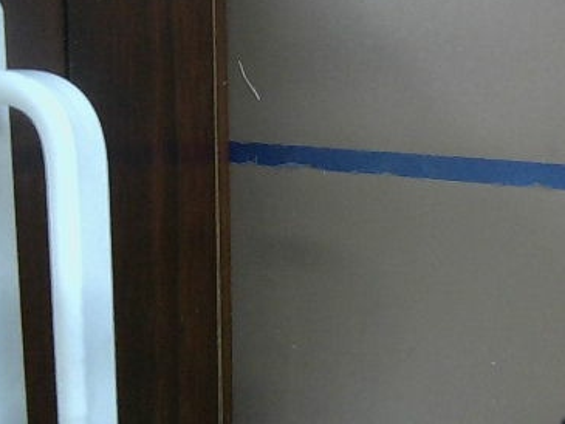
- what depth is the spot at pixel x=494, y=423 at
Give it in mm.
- 293 millimetres
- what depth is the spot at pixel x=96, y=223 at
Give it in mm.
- 156 millimetres
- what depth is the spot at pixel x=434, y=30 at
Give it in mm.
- 276 millimetres
